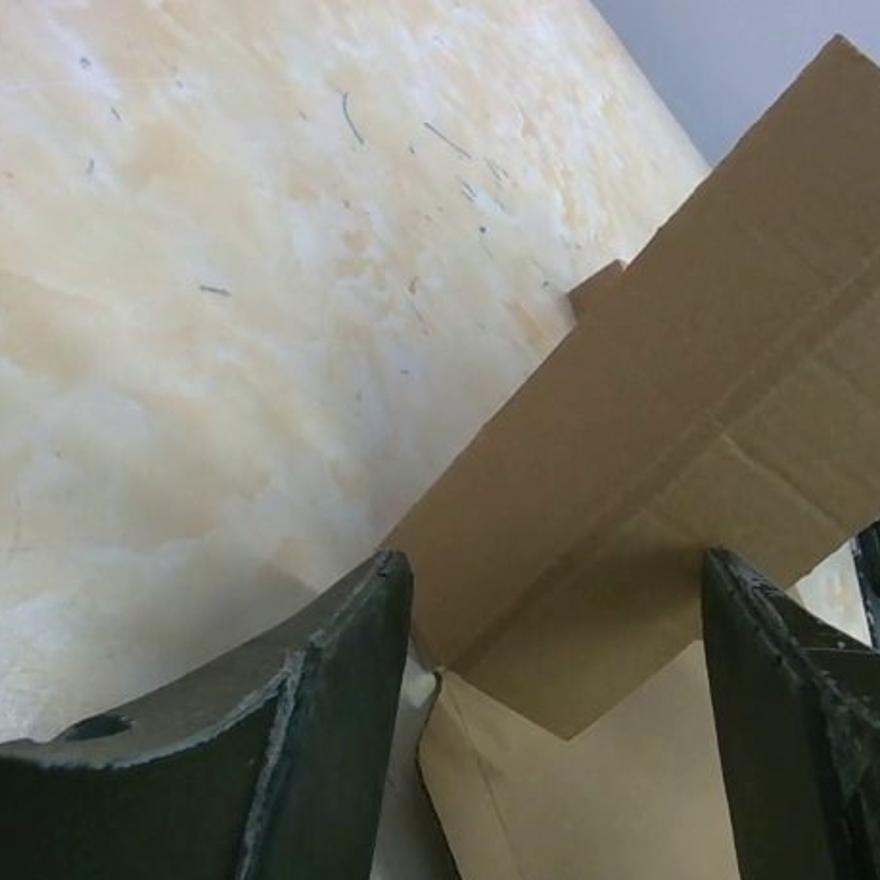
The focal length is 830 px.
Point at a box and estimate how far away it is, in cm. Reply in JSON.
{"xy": [846, 296], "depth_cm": 12.6}
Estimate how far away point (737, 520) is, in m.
0.147
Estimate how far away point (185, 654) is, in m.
0.135
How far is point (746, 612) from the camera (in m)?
0.110
